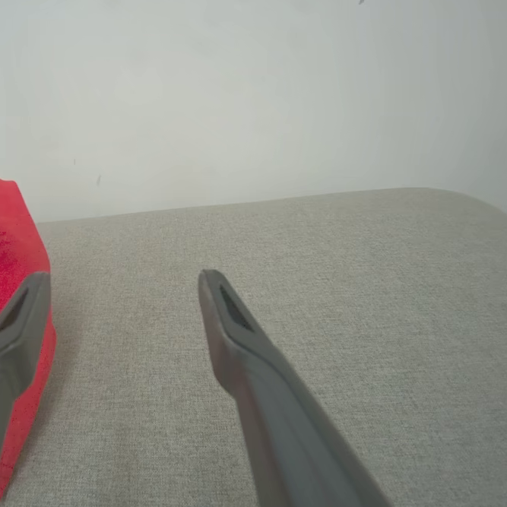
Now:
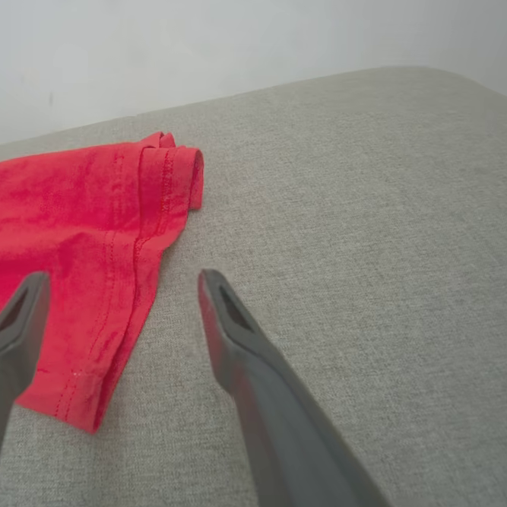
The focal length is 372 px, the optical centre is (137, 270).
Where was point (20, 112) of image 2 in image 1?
[73, 191]
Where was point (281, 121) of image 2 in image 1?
[318, 235]
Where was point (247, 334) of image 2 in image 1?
on the gripper
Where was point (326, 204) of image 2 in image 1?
[362, 325]
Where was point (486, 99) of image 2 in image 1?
out of view
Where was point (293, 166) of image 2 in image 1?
[330, 283]
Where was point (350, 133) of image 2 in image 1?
[383, 255]
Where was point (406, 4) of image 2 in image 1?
[433, 130]
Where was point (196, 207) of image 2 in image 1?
hidden
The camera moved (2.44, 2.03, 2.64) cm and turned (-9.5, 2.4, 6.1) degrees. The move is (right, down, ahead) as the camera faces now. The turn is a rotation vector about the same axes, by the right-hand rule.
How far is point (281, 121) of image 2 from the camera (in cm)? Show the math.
Same point in image 1: (318, 235)
Lens distortion: small
Corrected for the turn = (318, 235) rotated by (9.5, -2.4, -6.1) degrees = (297, 154)
Shift in y = 154 − 121 = 33 px
Pixels from centre = 154 − 270 = -116 px
Depth = (focal length × move down − pixels from centre × move ahead) ÷ shift = (372 × 2.03 − (-116) × 2.64) ÷ 33 = (755.16 − (-306.24)) ÷ 33 = 1061.4 ÷ 33 = 32.2 cm
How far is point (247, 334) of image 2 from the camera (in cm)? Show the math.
Same point in image 1: it moves with the camera, so can't triangulate
Depth ≈ 8.6 cm
